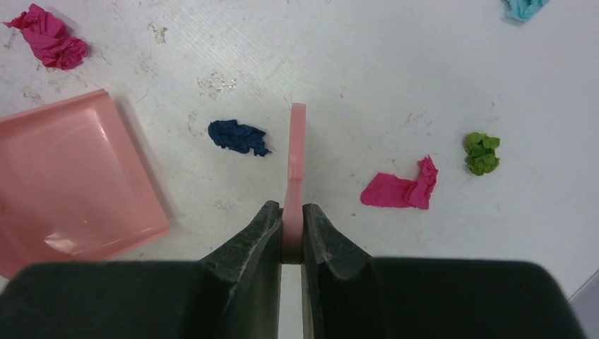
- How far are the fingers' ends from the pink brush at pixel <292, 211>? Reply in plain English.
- Distance from the fingertips to the pink brush at pixel <292, 211>: 27 millimetres.
